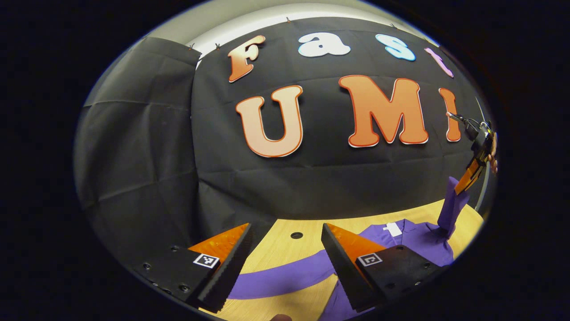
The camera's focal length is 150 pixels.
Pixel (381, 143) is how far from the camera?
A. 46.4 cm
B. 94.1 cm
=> A.
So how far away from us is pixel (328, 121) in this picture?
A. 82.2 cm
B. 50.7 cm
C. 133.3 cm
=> B.
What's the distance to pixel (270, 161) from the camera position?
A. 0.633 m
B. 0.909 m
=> A.
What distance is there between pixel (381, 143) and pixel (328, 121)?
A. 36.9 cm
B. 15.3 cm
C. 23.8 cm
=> C.
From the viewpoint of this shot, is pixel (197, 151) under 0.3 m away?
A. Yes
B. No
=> B.
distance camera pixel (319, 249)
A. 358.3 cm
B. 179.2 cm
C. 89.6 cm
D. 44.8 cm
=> D.
